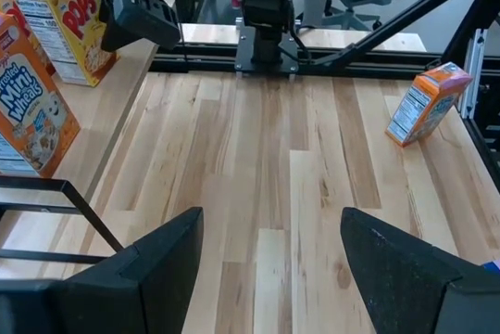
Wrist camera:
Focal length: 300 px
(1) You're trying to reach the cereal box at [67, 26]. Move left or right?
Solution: Left.
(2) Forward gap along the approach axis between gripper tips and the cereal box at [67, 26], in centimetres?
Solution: 24 centimetres.
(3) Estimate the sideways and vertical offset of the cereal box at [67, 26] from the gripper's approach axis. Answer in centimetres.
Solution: 20 centimetres to the left, then 9 centimetres up.
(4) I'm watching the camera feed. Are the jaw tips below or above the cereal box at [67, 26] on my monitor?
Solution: Below.
